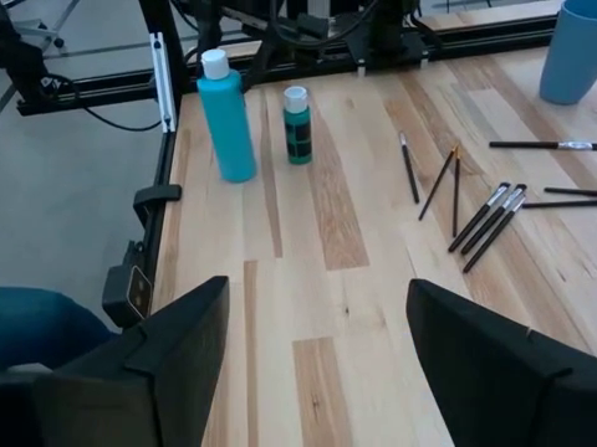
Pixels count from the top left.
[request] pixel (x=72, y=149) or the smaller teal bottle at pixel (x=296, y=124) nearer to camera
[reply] the smaller teal bottle at pixel (x=296, y=124)
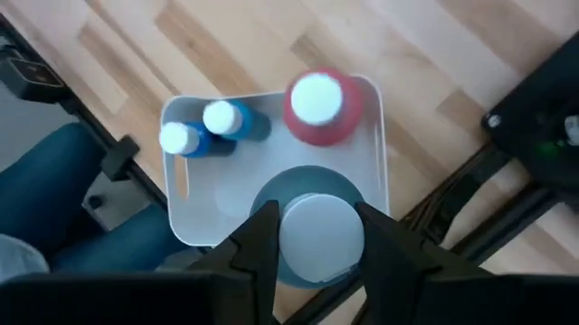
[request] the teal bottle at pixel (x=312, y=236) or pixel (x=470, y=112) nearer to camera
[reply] the teal bottle at pixel (x=312, y=236)
